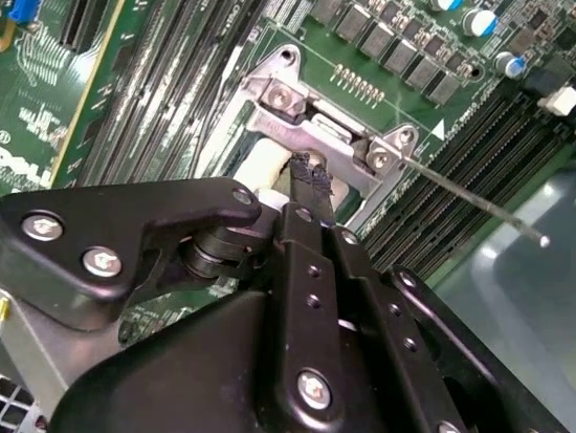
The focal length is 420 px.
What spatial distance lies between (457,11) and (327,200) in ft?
0.26

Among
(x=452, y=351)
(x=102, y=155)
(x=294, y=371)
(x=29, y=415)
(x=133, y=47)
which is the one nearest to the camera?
(x=294, y=371)

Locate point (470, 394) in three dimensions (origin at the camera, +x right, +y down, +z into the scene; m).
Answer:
(0.042, 0.041, 0.097)

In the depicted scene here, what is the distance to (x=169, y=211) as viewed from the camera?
9.1 cm

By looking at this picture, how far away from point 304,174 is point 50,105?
0.338 ft

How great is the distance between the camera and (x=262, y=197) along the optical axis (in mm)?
132

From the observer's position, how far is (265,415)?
0.06 metres

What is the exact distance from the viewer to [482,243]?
0.19 meters

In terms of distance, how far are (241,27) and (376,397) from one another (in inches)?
4.86

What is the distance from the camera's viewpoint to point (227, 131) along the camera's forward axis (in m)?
0.16

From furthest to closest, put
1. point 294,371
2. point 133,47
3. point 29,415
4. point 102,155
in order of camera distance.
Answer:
1. point 29,415
2. point 102,155
3. point 133,47
4. point 294,371

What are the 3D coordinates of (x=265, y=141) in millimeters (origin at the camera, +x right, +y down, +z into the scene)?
(-9, -29, 158)

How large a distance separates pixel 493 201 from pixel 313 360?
14.2 cm

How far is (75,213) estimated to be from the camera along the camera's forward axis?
75 mm

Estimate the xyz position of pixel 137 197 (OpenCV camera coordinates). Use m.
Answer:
(-0.033, -0.004, 0.090)

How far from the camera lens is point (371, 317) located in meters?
0.09

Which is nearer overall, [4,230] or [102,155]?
[4,230]

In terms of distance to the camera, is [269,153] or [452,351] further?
[269,153]

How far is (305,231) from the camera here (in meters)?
0.11

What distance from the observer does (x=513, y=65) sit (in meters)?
0.15

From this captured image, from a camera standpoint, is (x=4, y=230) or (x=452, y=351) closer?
(x=4, y=230)

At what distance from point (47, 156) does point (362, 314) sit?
147 millimetres
